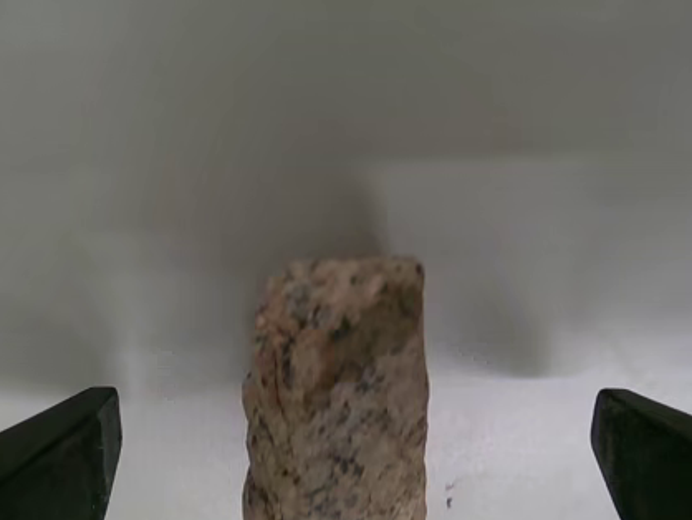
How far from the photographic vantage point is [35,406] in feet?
0.370

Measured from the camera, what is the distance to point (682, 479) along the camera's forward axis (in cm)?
8.6

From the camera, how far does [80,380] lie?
112 mm

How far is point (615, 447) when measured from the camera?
10.2 cm

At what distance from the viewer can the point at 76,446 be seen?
3.34 inches

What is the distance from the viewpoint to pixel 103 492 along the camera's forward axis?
0.307 ft

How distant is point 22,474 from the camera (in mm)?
71

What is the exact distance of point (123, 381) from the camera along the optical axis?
0.368 ft

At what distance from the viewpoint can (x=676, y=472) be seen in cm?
8.7
